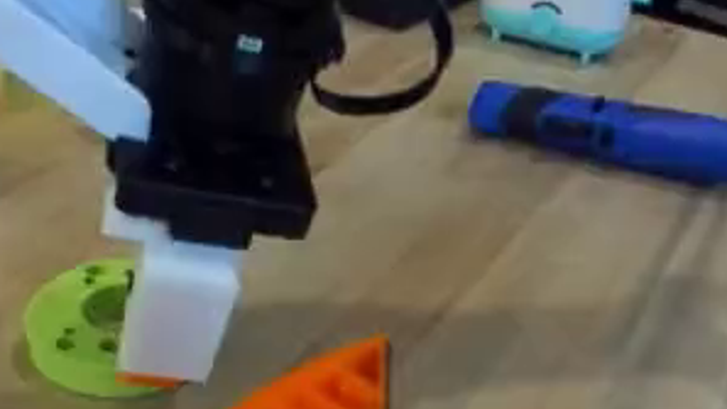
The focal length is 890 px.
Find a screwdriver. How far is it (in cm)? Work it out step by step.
Position in the image: (691, 148)
Endpoints: (624, 168), (634, 105)
Apparent size = √((634 − 624)² + (168 − 105)²) = 64 px
True size ≈ 4.3 cm
Distance from the camera = focal length × true size ÷ apparent size = 890 × 4.3 ÷ 64 = 59.8 cm
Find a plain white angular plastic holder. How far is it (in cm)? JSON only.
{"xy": [28, 8], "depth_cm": 25.6}
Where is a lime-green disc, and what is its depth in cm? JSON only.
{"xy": [77, 304], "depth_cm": 41.8}
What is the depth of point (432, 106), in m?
0.690
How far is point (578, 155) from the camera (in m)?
0.645
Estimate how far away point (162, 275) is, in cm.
30.7
